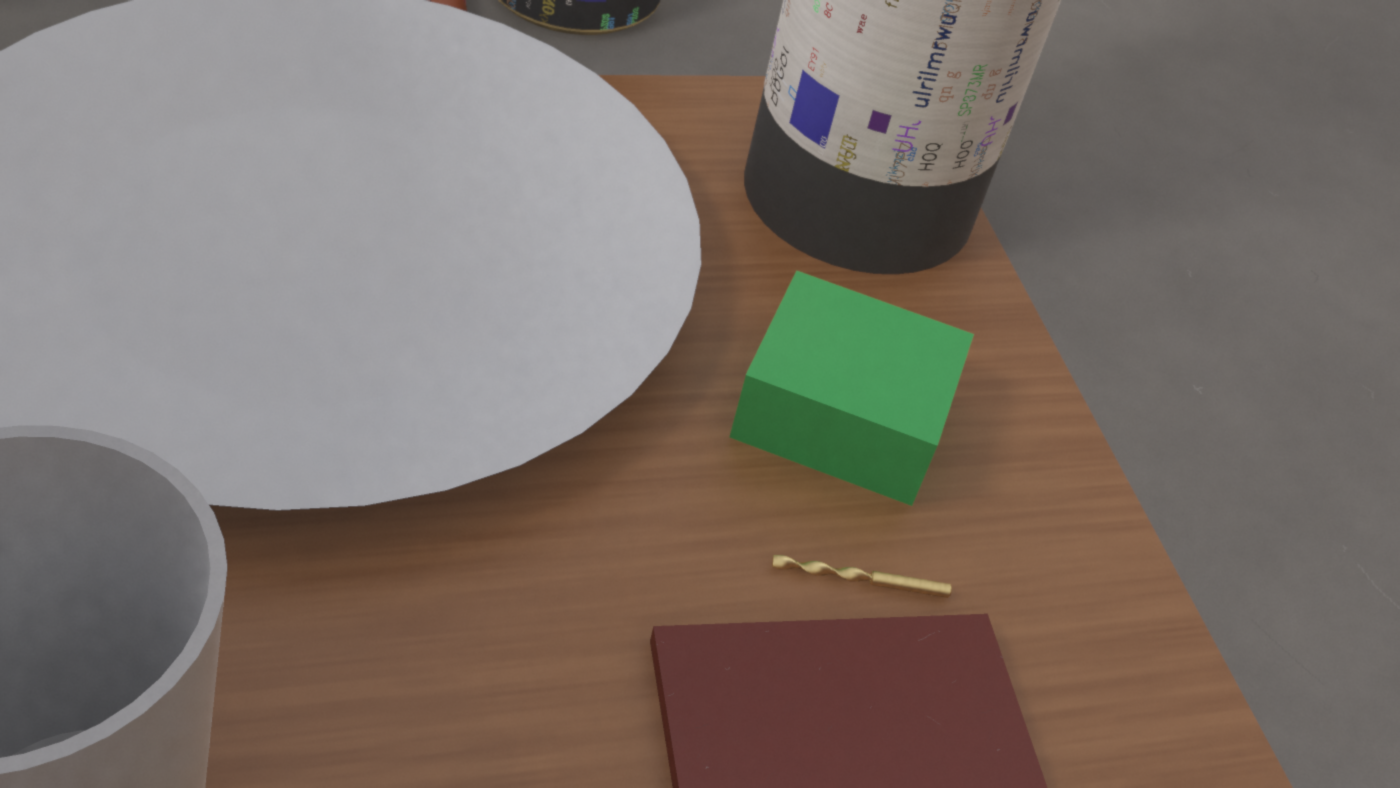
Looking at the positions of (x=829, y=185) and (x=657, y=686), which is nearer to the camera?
(x=657, y=686)

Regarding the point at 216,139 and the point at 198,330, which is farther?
the point at 216,139

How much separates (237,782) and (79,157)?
23.5 centimetres

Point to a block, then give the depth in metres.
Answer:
[851, 387], 0.436 metres

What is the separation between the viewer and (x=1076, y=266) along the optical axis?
21.32 inches

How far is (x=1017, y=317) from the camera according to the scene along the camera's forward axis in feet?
1.689

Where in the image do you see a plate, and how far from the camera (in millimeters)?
(328, 244), 477 millimeters

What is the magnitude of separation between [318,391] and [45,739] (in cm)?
12.7

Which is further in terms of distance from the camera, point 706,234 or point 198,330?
point 706,234

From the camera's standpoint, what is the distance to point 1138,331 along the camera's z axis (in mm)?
521

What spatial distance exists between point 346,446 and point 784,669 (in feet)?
0.448

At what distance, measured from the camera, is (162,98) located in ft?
1.667

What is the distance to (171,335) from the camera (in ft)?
1.439

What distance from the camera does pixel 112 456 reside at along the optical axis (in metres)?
0.293

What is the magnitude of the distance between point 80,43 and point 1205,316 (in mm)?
410

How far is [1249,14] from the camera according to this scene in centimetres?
69.9

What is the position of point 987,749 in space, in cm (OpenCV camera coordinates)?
(7.5, 9.3, 38.1)

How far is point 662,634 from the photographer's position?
390 mm

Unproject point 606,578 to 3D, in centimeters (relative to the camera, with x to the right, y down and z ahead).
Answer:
(-2.6, 5.1, 40.8)
